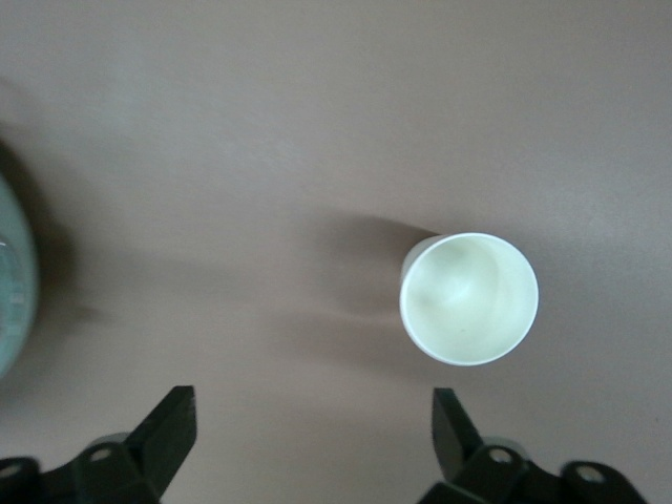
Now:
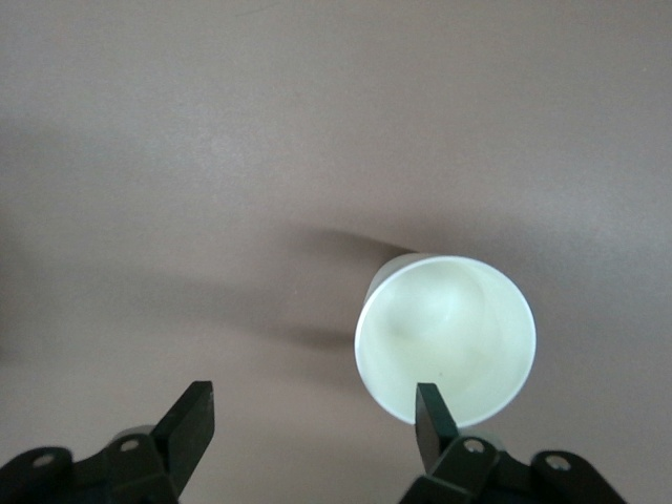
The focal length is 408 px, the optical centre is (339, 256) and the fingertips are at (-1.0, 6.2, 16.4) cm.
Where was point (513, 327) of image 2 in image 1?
[522, 290]
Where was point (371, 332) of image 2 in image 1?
[409, 300]
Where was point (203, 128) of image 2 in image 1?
[270, 133]
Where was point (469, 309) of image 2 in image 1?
[485, 278]
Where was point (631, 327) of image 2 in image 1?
[619, 299]
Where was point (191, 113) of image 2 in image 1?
[261, 121]
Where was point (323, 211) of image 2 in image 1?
[366, 201]
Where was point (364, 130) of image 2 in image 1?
[400, 135]
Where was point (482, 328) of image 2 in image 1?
[496, 293]
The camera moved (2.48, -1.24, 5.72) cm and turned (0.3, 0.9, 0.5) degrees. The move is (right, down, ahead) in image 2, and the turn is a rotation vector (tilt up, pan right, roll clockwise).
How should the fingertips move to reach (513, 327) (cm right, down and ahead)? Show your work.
Match in image 1: (522, 290)
Lens distortion: small
With the camera's turn undone = (522, 290) rotated by (-0.3, -0.9, -0.5) degrees = (515, 290)
Shift in y = 290 - 327 = -37 px
Pixels from centre = 290 - 256 = 34 px
Depth = (focal length × move down - pixels from centre × move ahead) / shift = (408 × (-1.24) - 34 × 5.72) / (-37) = (-505.92 - 194.48) / (-37) = -700.4 / (-37) = 18.9 cm
Right of the camera = (x - centre x) × depth / focal length = (513 - 339) × 18.9 / 408 = 8.1 cm
Down from the camera = (y - centre y) × depth / focal length = (327 - 256) × 18.9 / 408 = 3.3 cm
From the fingertips = (right, down, depth) - fingertips = (8.1, 3.3, 18.9) - (-1.0, 6.2, 16.4) = (9.1, -2.9, 2.5) cm
Between the fingers? no
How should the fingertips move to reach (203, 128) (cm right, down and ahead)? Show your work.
Match in image 1: (270, 133)
Lens distortion: small
With the camera's turn undone = (270, 133) rotated by (-0.3, -0.9, -0.5) degrees = (262, 136)
Shift in x = 262 - 203 = 59 px
Pixels from centre = 262 - 339 = -77 px
Depth = (focal length × move right - pixels from centre × move ahead) / shift = (408 × 2.48 - (-77) × 5.72) / 59 = (1011.84 - (-440.44)) / 59 = 1452.28 / 59 = 24.6 cm
Right of the camera = (x - centre x) × depth / focal length = (203 - 339) × 24.6 / 408 = -8.2 cm
Down from the camera = (y - centre y) × depth / focal length = (128 - 256) × 24.6 / 408 = -7.7 cm
From the fingertips = (right, down, depth) - fingertips = (-8.2, -7.7, 24.6) - (-1.0, 6.2, 16.4) = (-7.2, -13.9, 8.2) cm
Between the fingers? no
